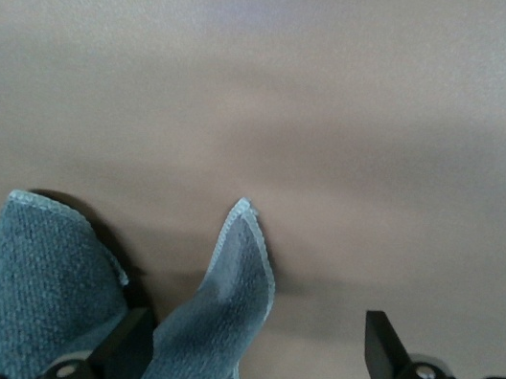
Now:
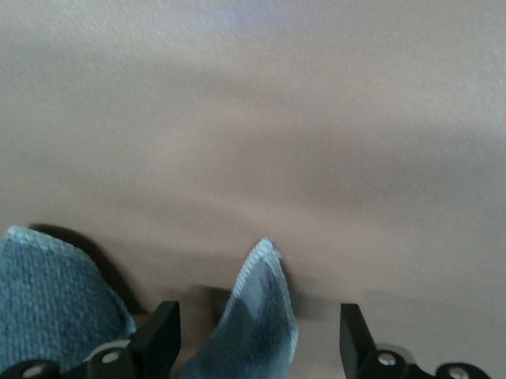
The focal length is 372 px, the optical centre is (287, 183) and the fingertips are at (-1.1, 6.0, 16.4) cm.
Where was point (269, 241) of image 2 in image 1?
[247, 201]
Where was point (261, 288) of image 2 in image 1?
[239, 241]
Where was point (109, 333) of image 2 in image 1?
[104, 283]
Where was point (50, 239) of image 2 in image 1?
[48, 201]
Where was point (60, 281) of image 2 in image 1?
[59, 237]
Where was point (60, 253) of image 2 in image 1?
[58, 213]
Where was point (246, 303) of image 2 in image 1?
[226, 255]
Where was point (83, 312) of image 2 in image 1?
[80, 264]
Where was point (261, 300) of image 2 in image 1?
[239, 252]
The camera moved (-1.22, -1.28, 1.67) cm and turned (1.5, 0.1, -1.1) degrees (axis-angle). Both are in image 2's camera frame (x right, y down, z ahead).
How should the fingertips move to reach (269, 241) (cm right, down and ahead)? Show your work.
In image 1: (247, 201)
Lens distortion: small
Corrected for the turn = (247, 201) rotated by (-1.5, -0.1, 1.1) degrees = (246, 210)
Shift in y = 210 - 241 = -31 px
Pixels from centre = 210 - 183 = 27 px
Depth = (focal length × move down - pixels from centre × move ahead) / shift = (372 × (-1.28) - 27 × 1.67) / (-31) = (-476.16 - 45.09) / (-31) = -521.25 / (-31) = 16.8 cm
Right of the camera = (x - centre x) × depth / focal length = (269 - 287) × 16.8 / 372 = -0.8 cm
Down from the camera = (y - centre y) × depth / focal length = (241 - 183) × 16.8 / 372 = 2.6 cm
From the fingertips = (right, down, depth) - fingertips = (-0.8, 2.6, 16.8) - (-1.1, 6.0, 16.4) = (0.3, -3.4, 0.4) cm
Between the fingers? no
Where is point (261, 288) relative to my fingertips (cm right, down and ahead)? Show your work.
In image 1: (239, 241)
Lens distortion: small
Corrected for the turn = (239, 241) rotated by (-1.5, -0.1, 1.1) degrees = (237, 250)
Shift in y = 250 - 288 = -38 px
Pixels from centre = 250 - 183 = 67 px
Depth = (focal length × move down - pixels from centre × move ahead) / shift = (372 × (-1.28) - 67 × 1.67) / (-38) = (-476.16 - 111.89) / (-38) = -588.05 / (-38) = 15.5 cm
Right of the camera = (x - centre x) × depth / focal length = (261 - 287) × 15.5 / 372 = -1.1 cm
Down from the camera = (y - centre y) × depth / focal length = (288 - 183) × 15.5 / 372 = 4.4 cm
From the fingertips = (right, down, depth) - fingertips = (-1.1, 4.4, 15.5) - (-1.1, 6.0, 16.4) = (0.0, -1.6, -0.9) cm
Between the fingers? maybe
